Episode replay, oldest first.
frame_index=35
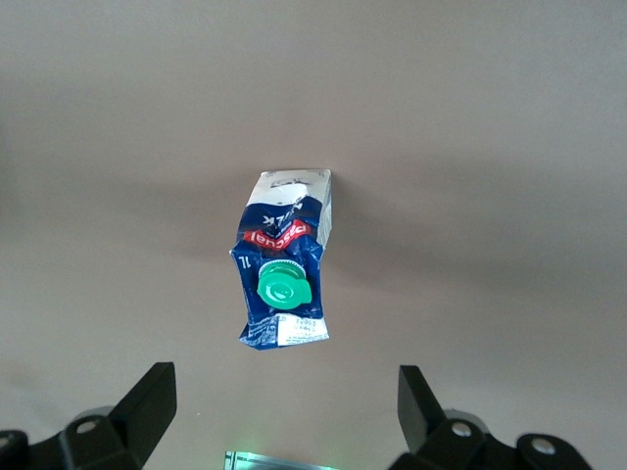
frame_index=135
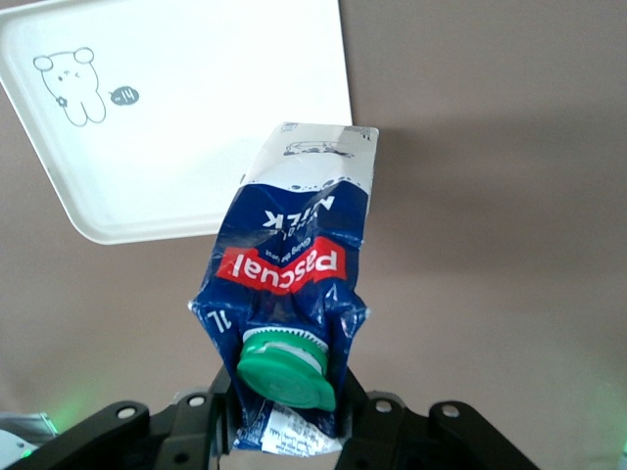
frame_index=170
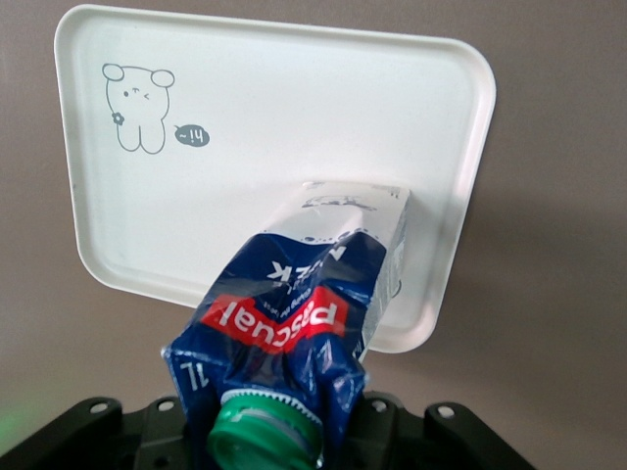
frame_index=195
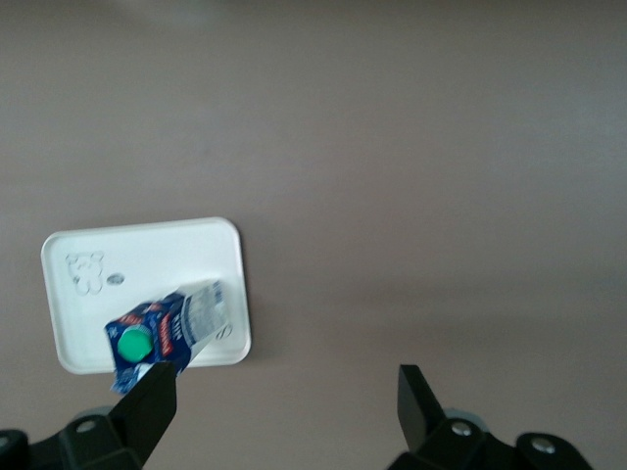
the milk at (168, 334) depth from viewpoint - 40.9 cm
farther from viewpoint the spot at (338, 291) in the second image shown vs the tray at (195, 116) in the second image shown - The tray at (195, 116) in the second image shown
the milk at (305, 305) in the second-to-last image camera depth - 11.0 cm
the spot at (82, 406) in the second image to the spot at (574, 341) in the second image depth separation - 14.9 cm
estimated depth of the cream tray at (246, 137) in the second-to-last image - 27.7 cm
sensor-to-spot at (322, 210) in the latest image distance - 55.2 cm
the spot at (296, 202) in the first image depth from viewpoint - 30.3 cm
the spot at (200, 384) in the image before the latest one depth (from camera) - 9.6 cm
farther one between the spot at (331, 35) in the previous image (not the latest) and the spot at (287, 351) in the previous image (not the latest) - The spot at (331, 35) in the previous image (not the latest)
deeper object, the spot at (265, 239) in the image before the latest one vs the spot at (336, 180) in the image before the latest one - The spot at (336, 180) in the image before the latest one
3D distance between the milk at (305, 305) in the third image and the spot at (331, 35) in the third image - 19.9 cm
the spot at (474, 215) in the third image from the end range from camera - 36.5 cm
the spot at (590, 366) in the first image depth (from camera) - 49.2 cm
